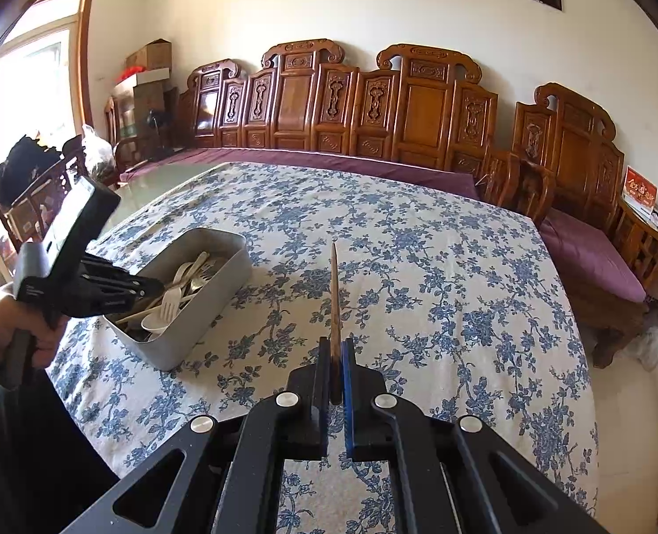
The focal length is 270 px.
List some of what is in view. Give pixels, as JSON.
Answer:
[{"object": "floor", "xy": [624, 423]}, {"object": "bright window", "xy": [31, 83]}]

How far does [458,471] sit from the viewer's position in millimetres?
52

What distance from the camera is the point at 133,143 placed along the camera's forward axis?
4.549 ft

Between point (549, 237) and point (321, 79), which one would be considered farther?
point (321, 79)

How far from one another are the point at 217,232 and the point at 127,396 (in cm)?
26.5

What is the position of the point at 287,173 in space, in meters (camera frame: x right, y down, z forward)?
(-0.118, -0.264, 0.736)

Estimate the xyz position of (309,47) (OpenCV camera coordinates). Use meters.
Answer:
(-0.115, -1.210, 1.139)

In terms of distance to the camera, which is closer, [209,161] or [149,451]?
[149,451]

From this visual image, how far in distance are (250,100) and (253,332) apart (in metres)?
1.612

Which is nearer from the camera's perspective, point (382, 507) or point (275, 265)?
point (382, 507)

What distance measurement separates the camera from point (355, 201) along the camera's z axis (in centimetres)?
58.5

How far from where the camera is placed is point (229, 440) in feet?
0.211

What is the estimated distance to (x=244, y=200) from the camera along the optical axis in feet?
1.945

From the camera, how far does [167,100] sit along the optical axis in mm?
1592

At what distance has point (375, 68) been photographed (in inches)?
44.21

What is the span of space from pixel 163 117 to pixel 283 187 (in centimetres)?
167.2

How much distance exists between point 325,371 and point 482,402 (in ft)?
0.757

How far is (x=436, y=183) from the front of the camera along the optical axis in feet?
3.330
